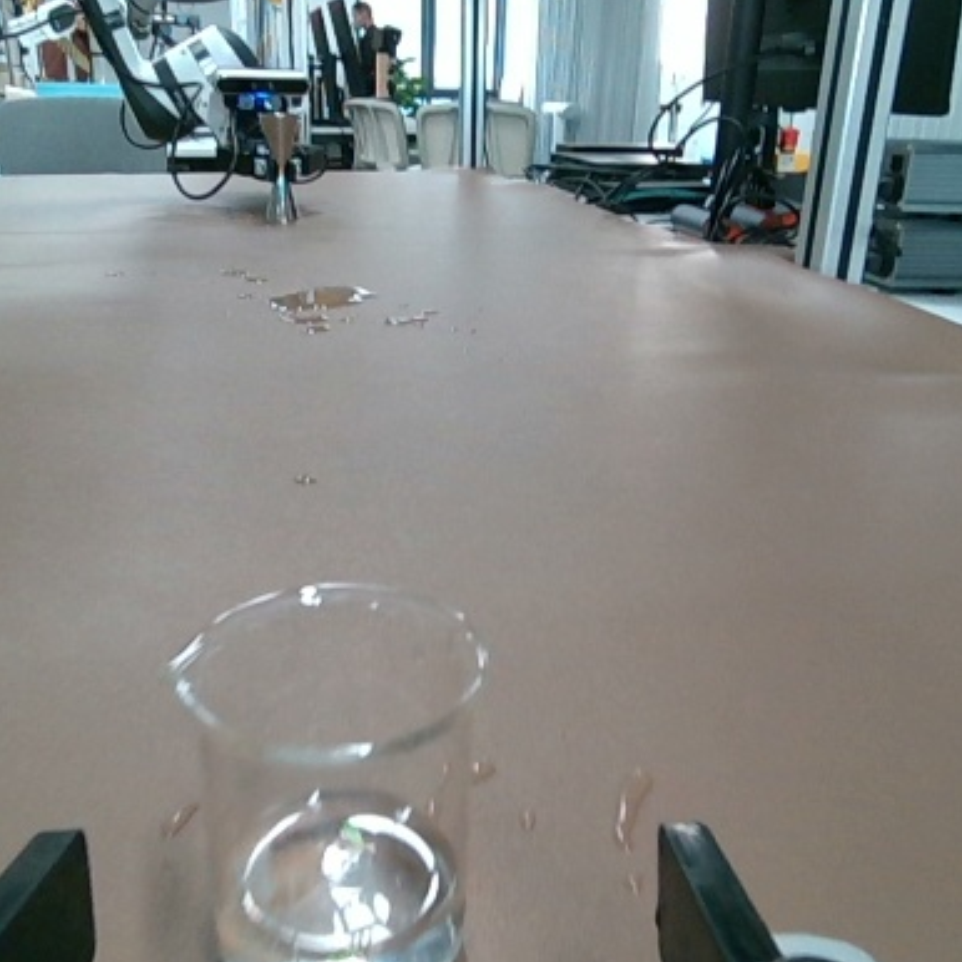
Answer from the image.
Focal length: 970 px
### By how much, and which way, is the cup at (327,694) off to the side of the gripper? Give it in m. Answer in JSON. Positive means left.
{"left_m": 0.018}

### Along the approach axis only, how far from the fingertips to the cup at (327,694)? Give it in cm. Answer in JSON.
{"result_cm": 8.5}

